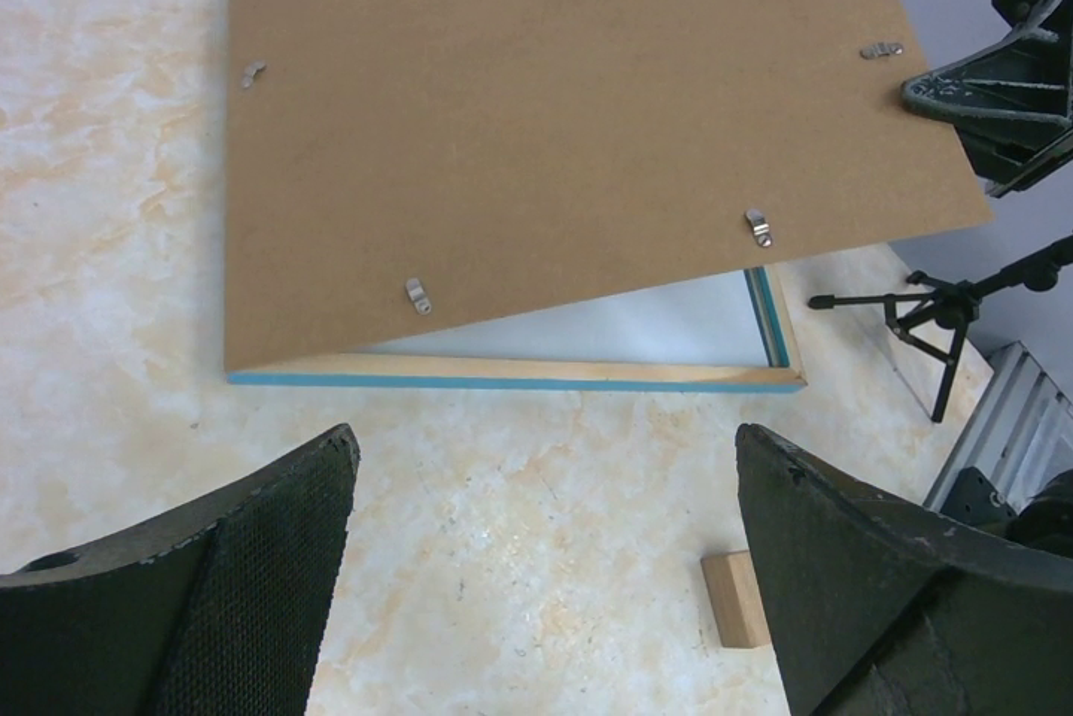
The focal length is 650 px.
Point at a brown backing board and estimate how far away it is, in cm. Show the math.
Position in the image: (516, 152)
Edges: (227, 184), (976, 184)
Size in pixels = 976 − 227 = 749 px
Actual size ≈ 41.8 cm
Distance = focal length × actual size ÷ size in pixels = 650 × 41.8 ÷ 749 = 36.3 cm
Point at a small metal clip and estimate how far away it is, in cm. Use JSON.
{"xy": [416, 291], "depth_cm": 34.2}
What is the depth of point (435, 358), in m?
0.418
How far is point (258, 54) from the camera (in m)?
0.422
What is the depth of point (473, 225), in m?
0.351
